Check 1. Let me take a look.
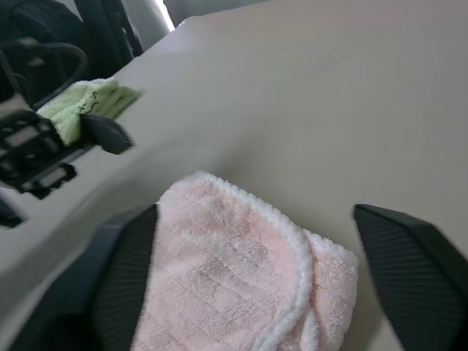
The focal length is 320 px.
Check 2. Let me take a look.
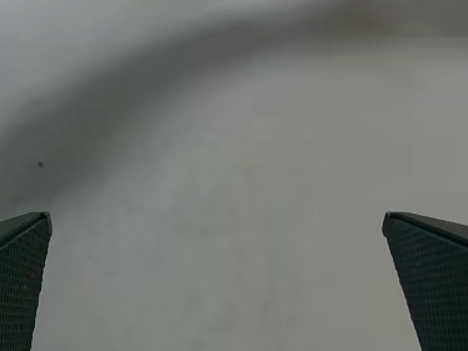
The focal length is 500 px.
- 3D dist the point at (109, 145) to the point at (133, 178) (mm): 34
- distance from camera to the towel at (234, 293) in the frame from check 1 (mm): 202
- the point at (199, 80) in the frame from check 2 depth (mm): 332
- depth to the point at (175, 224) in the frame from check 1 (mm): 251
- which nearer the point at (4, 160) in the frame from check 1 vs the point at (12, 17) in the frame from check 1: point at (4, 160) in the frame from check 1
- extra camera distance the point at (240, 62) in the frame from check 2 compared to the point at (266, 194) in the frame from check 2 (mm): 86
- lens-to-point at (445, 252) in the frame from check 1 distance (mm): 68
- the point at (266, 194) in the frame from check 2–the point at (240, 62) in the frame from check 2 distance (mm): 123
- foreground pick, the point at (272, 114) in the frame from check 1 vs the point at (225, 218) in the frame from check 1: point at (225, 218) in the frame from check 1
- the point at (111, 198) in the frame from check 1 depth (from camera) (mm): 352
